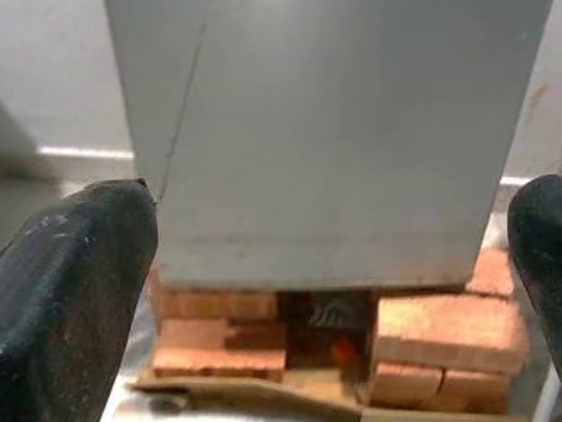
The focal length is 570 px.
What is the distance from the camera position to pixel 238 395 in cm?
90.8

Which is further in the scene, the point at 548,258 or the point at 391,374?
the point at 391,374

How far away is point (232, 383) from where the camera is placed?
0.871 m

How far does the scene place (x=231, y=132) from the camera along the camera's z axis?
652mm

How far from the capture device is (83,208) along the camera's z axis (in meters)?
0.079

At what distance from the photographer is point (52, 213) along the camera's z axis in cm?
8.0

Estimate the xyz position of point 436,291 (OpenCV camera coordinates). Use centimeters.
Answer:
(22.8, 11.8, 84.0)

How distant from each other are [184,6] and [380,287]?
1.565 feet

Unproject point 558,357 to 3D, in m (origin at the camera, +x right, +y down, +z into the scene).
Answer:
(0.043, 0.023, 0.088)

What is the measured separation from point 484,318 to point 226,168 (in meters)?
0.426

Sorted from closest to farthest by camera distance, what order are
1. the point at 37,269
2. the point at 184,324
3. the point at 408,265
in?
the point at 37,269
the point at 408,265
the point at 184,324

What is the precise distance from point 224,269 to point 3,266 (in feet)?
2.406

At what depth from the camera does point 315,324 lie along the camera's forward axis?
3.345ft

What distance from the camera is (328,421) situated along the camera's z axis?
0.896m

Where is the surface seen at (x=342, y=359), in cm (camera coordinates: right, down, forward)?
(10.2, 24.6, 96.2)

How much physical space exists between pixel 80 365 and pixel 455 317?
0.801m

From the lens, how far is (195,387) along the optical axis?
2.945 ft

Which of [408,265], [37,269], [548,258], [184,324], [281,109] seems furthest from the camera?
[184,324]

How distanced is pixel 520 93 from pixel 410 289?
0.337 metres

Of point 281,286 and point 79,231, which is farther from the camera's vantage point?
point 281,286

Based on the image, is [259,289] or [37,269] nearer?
[37,269]

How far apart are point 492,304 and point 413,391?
173mm

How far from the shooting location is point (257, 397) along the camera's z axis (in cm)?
90.7
